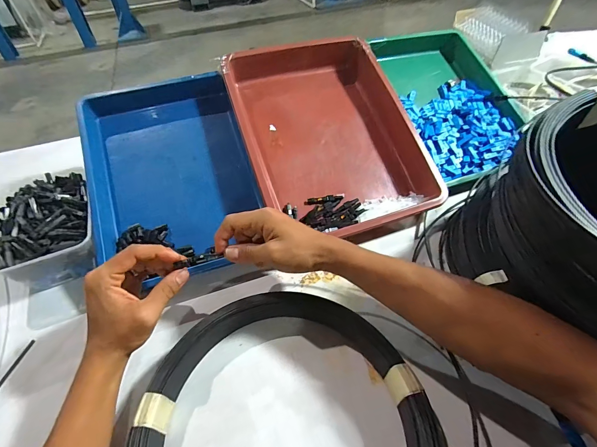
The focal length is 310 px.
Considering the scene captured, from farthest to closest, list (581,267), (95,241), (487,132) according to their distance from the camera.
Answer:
(487,132) → (95,241) → (581,267)

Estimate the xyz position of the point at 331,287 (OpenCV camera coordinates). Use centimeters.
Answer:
(4.3, 8.4, 41.4)

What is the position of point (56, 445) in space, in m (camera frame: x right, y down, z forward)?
(-0.191, 0.175, 0.241)

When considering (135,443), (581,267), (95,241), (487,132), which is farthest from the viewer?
(487,132)

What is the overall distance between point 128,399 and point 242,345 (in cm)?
12.9

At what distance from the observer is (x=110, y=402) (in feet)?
0.922

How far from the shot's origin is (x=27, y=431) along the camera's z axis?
0.316 meters

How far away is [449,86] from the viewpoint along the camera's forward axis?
60.4 centimetres

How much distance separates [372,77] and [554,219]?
1.311 ft

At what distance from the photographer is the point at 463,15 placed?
703mm

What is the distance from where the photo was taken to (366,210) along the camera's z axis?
482 millimetres

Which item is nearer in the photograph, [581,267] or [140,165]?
[581,267]

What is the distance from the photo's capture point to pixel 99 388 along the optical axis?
0.273 metres

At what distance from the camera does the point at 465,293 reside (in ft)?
0.905

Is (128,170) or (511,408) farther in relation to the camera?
(128,170)

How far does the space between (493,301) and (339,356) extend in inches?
6.66

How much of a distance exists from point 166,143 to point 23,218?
0.217 m

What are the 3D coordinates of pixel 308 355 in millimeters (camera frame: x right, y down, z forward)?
(11, 149, 358)

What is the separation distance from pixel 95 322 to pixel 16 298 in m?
0.222

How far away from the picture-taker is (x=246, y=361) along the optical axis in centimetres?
35.3

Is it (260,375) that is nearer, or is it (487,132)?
(260,375)

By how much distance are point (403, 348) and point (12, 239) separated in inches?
19.54

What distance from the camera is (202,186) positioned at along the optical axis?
474mm
